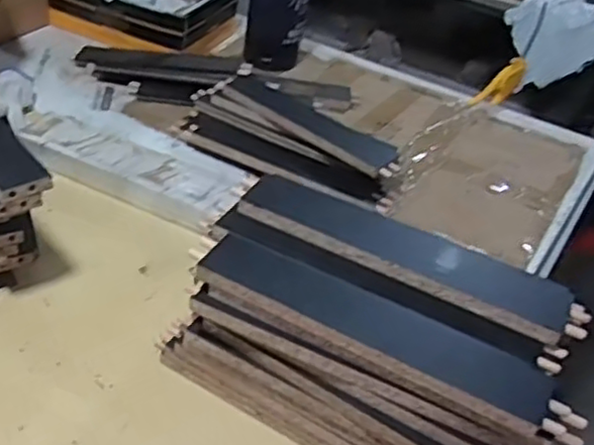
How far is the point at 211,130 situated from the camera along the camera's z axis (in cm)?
103.3

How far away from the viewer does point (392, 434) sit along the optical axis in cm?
55.3

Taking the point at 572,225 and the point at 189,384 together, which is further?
the point at 572,225

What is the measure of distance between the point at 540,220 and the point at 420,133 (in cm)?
24.8

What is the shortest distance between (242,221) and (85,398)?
9.03 inches

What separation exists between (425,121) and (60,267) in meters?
0.687

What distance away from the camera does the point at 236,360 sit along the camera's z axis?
598 millimetres

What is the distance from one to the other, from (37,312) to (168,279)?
15.3 cm

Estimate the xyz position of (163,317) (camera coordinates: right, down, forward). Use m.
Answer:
(-0.146, 0.103, 0.715)

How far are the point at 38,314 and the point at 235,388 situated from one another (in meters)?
0.239

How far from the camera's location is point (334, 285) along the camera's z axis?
0.578 meters

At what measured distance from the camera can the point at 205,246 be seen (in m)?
0.602

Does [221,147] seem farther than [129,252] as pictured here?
Yes

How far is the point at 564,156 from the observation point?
1196 mm

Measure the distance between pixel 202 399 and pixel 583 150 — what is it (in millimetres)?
833

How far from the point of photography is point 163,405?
62.7cm

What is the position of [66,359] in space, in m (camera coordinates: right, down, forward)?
(-0.235, 0.139, 0.649)

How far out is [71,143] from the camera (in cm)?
89.0

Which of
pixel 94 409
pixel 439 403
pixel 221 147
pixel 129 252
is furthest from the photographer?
pixel 221 147

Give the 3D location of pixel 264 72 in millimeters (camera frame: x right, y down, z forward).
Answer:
(-63, -256, 1210)

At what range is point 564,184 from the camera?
114.2 cm

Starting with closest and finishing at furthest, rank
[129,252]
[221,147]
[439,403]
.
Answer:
[439,403]
[129,252]
[221,147]
